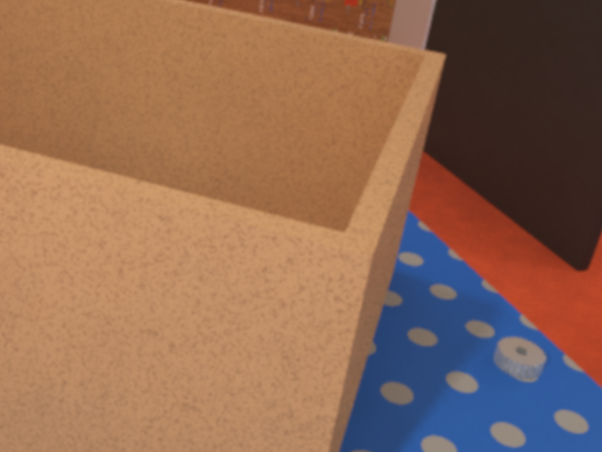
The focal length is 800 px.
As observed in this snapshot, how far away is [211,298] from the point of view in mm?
300

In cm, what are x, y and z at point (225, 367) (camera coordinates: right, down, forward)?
(-3.0, 5.5, 31.2)

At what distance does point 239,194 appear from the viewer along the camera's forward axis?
0.608m

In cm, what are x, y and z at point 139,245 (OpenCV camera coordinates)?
(-6.1, 0.7, 29.7)

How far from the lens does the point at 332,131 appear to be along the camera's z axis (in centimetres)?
56.8

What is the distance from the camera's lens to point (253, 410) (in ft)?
1.042

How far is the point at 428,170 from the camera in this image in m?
2.583

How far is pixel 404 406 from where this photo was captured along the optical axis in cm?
47.5

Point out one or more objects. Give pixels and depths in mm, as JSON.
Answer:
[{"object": "gear", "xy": [520, 357], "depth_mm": 519}]

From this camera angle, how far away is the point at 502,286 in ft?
6.547

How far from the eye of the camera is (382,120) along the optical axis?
555 millimetres
